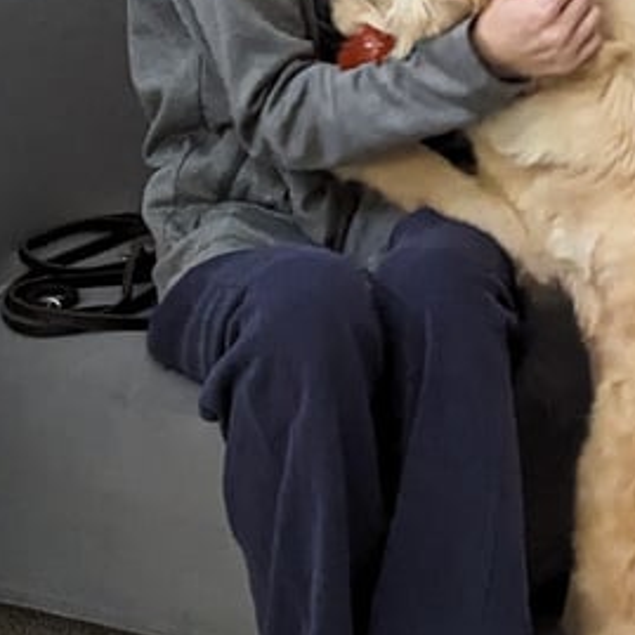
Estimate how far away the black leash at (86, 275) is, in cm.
195.6
